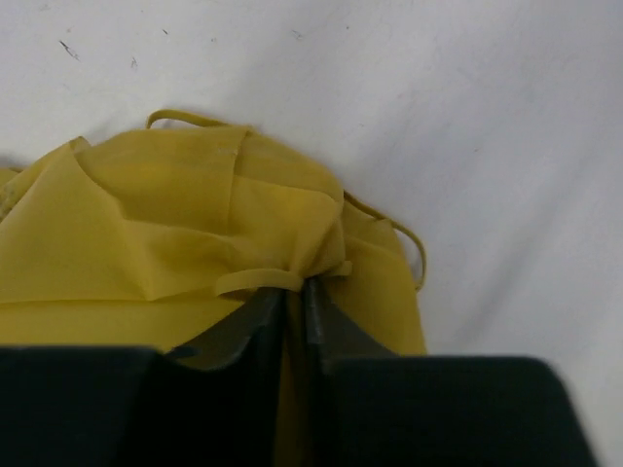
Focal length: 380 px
> Has point [580, 328] got more than 37 cm of space between it and the camera? Answer yes or no.
no
> Give the depth of point [113, 263] relative to the camera.
about 13 cm
> What is the distance between the camera and point [279, 114]?
about 17 cm
